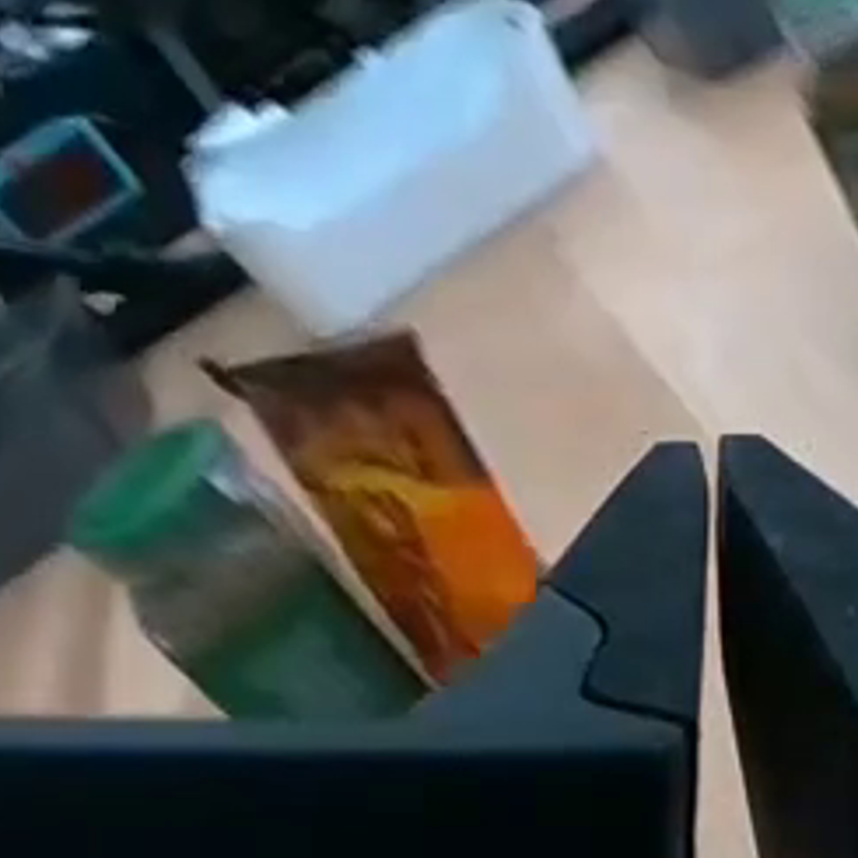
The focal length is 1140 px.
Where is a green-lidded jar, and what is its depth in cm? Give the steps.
Pixel: (253, 618)
Endpoints: (171, 661), (307, 546)
Size in pixels = sqrt((307 - 171)^2 + (661 - 546)^2) = 178 px
True size: about 4.2 cm
Depth = focal length * true size / size in pixels = 1140 * 4.2 / 178 = 26.9 cm
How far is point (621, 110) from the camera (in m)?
0.64
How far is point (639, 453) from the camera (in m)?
0.37
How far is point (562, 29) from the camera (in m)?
0.77
